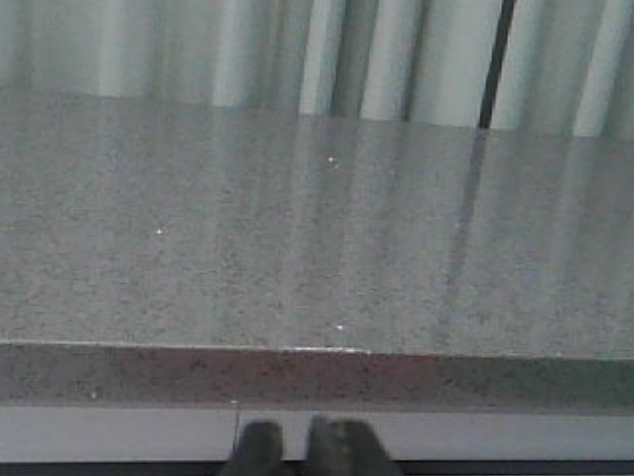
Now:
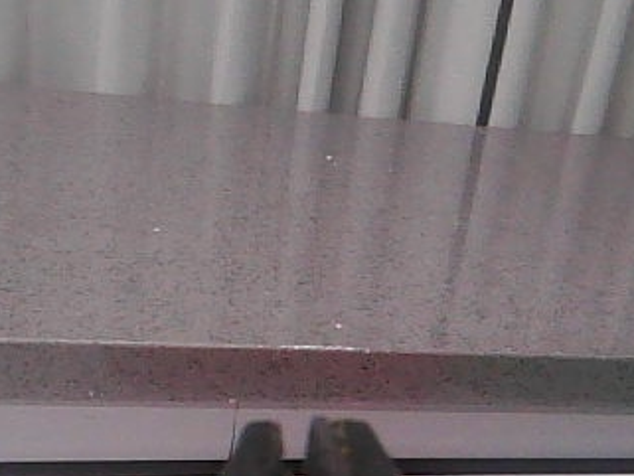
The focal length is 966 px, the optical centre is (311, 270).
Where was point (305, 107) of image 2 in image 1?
[306, 110]
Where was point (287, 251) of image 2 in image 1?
[288, 253]
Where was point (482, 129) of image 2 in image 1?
[484, 131]
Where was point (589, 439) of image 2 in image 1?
[590, 440]
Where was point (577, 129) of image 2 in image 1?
[579, 131]
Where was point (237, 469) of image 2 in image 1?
on the gripper
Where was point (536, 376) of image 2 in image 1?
[537, 377]
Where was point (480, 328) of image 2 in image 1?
[481, 330]
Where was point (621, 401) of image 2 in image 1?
[622, 403]
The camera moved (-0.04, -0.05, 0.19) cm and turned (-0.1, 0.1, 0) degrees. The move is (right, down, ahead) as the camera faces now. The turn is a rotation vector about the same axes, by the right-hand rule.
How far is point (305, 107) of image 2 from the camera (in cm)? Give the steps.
Same point in image 1: (306, 110)
Lens distortion: small
Without the rotation = (306, 110) rotated by (0.1, -0.1, 0) degrees = (304, 108)
Disparity in x = 304 − 305 = -1 px, too small to triangulate
Depth by eye ≈ 122.8 cm
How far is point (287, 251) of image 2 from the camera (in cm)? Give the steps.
Same point in image 1: (288, 253)
Lens distortion: small
Without the rotation = (288, 253) rotated by (0.1, -0.1, 0) degrees = (286, 251)
Disparity in x = 286 − 287 = -1 px, too small to triangulate
Depth by eye ≈ 74.9 cm
